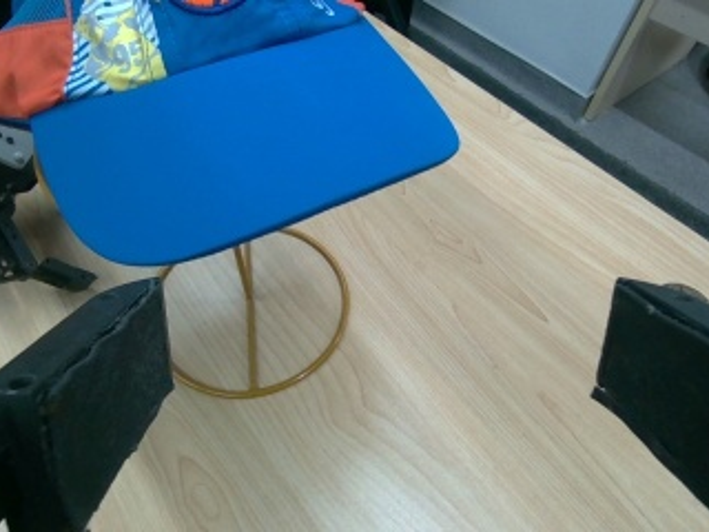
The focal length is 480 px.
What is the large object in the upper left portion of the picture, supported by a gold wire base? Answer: A miniature blue ironing board
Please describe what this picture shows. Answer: The picture shows two black gripper fingers over a light wood-grain surface, with a small blue ironing board on a gold wire base and colourful fabric behind it.
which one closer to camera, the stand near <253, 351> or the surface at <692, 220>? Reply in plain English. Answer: The stand near <253, 351> is the nearer one.
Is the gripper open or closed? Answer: The gripper is open.
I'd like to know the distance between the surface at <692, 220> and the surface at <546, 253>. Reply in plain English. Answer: Best guess: 46.4 in.
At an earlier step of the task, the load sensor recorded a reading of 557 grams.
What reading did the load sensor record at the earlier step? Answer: The load sensor recorded a reading of 557 grams.
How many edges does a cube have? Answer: Twelve edges
